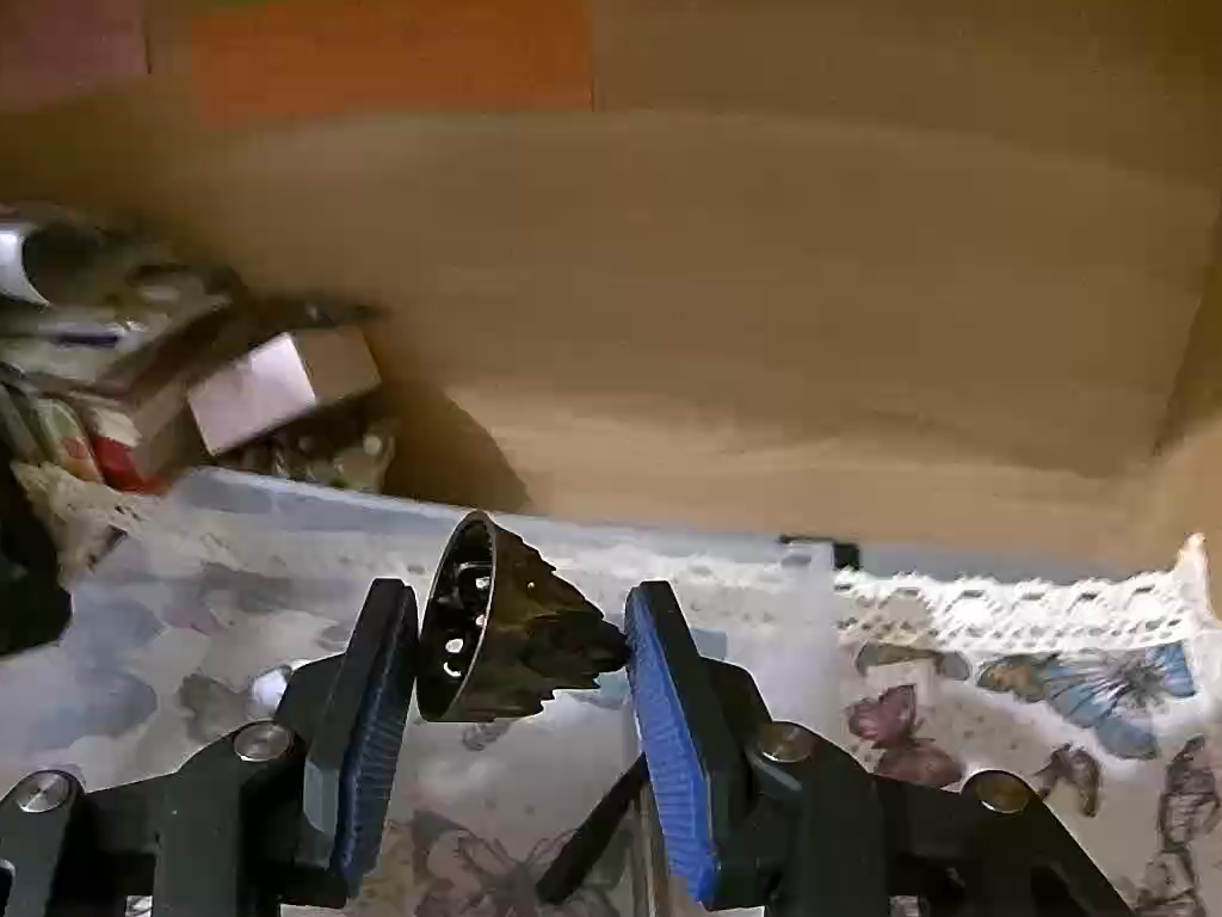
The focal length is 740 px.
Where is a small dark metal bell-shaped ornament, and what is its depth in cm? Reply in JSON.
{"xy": [505, 639], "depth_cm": 10.7}
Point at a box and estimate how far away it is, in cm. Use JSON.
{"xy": [648, 878], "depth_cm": 19.8}
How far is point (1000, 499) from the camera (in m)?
0.332
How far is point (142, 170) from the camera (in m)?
0.366
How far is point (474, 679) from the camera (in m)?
0.106
